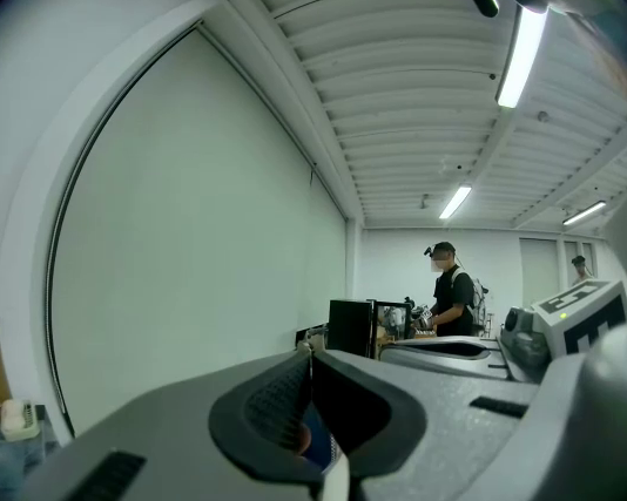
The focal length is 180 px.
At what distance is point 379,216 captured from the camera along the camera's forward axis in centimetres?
429.9

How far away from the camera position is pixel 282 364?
85 millimetres

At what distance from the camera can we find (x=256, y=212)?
1191 millimetres

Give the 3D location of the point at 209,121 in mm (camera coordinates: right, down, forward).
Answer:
(-571, -732, 790)

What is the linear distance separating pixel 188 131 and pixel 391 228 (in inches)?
182.28

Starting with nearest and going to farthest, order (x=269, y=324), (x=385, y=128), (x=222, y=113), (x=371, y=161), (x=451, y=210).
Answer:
(x=222, y=113)
(x=269, y=324)
(x=385, y=128)
(x=371, y=161)
(x=451, y=210)

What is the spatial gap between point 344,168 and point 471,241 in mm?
3943

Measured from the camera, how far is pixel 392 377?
0.066 m

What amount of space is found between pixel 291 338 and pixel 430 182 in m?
3.237

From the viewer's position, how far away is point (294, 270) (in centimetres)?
166.5

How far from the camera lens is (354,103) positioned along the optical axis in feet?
5.149

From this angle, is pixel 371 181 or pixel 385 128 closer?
pixel 385 128

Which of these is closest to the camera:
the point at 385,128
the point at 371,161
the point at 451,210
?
the point at 385,128

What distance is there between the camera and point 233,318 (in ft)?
3.097

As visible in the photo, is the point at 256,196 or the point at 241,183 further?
the point at 256,196

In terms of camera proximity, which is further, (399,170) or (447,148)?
(399,170)

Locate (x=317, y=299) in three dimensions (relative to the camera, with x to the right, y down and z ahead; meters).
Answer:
(0.053, 0.623, 2.173)

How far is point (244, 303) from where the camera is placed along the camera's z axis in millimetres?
1046

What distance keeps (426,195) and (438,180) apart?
1.725 feet

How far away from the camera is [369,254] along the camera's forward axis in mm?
4453

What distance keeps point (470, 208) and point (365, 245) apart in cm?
266.4

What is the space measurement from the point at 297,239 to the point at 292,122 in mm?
1164

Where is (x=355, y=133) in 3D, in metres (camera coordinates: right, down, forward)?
(0.515, -1.467, 1.976)
